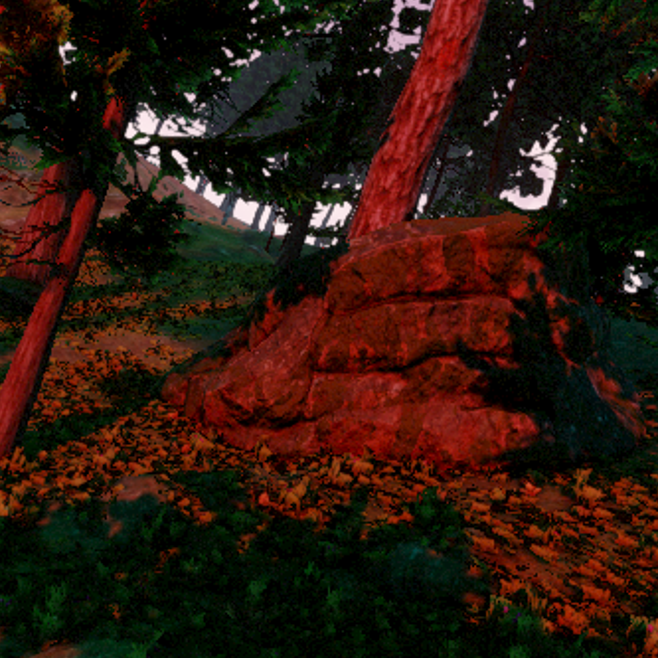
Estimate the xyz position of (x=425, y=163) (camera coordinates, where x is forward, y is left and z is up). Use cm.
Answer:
(1609, -245, 430)

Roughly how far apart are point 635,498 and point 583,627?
4770 mm

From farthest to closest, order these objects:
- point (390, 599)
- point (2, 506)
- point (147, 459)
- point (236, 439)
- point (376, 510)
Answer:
point (236, 439)
point (147, 459)
point (376, 510)
point (2, 506)
point (390, 599)

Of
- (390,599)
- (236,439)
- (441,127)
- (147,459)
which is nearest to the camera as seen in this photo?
(390,599)

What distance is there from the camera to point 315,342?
13.5 meters

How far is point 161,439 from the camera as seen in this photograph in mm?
13955

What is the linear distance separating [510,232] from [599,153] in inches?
220

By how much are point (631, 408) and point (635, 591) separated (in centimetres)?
718

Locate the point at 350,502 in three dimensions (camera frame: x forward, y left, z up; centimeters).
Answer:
(1096, -34, -290)

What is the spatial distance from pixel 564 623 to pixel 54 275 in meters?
9.93

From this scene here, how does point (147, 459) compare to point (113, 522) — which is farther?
point (147, 459)

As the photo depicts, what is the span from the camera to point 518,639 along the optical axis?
252 inches

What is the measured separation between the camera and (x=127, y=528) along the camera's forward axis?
9420 mm

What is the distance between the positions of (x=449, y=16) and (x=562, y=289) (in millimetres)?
7559

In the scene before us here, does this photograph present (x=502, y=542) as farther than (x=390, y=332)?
No

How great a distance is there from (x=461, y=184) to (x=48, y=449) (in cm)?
6201

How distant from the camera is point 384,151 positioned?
15.9 meters

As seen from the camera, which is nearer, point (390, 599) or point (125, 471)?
point (390, 599)

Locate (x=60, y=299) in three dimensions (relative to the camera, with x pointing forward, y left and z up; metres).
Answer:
(11.82, 5.16, 0.59)

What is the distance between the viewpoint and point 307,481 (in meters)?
11.2

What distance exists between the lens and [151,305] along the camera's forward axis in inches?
1085

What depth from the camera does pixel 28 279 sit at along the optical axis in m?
23.4

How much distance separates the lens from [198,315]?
2650 cm
